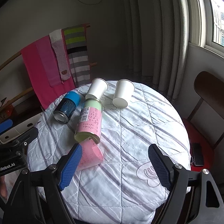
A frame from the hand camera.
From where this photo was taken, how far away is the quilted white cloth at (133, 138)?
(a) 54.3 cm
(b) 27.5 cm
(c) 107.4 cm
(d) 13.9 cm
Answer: b
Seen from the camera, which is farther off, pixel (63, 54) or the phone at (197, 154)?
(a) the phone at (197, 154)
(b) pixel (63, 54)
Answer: b
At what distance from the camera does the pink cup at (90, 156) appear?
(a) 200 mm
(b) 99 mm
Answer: a
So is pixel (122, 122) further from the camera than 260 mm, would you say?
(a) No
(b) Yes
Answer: b
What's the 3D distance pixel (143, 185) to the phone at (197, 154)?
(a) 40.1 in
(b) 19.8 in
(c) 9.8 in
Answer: b
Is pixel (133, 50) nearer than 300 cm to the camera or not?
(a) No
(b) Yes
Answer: b
